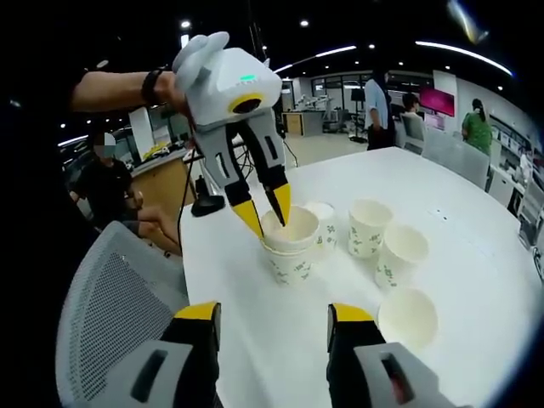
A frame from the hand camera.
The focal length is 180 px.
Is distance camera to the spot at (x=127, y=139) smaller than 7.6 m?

Yes

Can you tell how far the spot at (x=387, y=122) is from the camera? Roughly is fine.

1.4 m

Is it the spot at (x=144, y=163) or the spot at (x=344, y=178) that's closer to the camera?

The spot at (x=344, y=178)

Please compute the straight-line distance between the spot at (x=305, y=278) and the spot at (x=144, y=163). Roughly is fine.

2.0 m

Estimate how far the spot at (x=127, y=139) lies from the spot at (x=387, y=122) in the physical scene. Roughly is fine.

6.3 m

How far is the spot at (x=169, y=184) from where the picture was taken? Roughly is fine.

1.6 m

